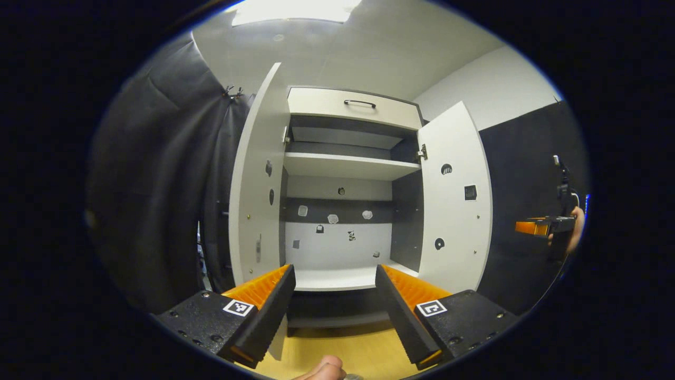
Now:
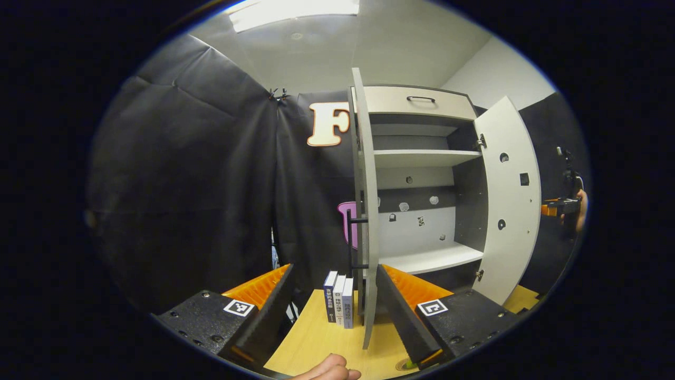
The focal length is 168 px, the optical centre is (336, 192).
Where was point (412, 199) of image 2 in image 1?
[342, 211]
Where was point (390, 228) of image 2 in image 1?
[316, 239]
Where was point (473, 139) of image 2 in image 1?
[414, 150]
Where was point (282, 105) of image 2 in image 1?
[233, 104]
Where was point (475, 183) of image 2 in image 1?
[412, 198]
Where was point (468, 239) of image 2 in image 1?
[403, 258]
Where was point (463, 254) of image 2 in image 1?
hidden
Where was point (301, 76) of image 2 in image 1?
hidden
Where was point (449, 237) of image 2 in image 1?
[383, 255]
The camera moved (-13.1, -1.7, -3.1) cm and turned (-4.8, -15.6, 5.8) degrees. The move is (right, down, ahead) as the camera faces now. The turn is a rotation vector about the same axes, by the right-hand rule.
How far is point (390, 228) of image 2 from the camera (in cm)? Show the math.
Same point in image 1: (316, 239)
Lens distortion: too large to triangulate
Estimated depth ≈ 73.0 cm
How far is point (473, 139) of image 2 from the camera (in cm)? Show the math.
Same point in image 1: (414, 150)
Lens distortion: too large to triangulate
Estimated depth ≈ 47.3 cm
